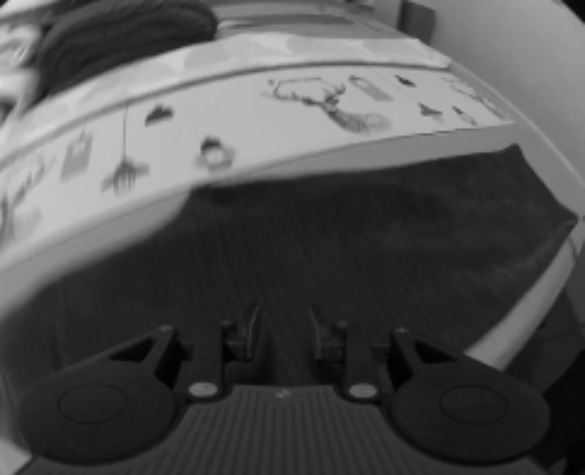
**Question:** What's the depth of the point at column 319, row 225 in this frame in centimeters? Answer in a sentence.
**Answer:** Relative to the camera, the point at column 319, row 225 sits at a depth of 25.7cm.

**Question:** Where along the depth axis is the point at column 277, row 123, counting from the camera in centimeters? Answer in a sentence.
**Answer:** The range from the camera to the point at column 277, row 123 is 41.1cm.

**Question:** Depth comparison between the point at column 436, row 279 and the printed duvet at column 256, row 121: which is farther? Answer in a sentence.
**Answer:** Of the point at column 436, row 279 and the printed duvet at column 256, row 121, the one sitting further away is the printed duvet at column 256, row 121.

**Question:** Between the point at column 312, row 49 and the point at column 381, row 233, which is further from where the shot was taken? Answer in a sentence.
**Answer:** Between the point at column 381, row 233 and the point at column 312, row 49, the object deeper in the scene is the point at column 312, row 49.

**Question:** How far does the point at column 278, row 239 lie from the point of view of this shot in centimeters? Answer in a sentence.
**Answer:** Looking through the camera, the point at column 278, row 239 is about 25.2cm away.

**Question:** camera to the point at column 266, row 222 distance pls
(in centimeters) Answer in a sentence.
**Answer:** The point at column 266, row 222 appears at a camera distance of 26.1cm.

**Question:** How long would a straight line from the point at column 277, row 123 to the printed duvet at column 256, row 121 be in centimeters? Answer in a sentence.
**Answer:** A string stretched from the point at column 277, row 123 to the printed duvet at column 256, row 121 would measure 3.5cm.

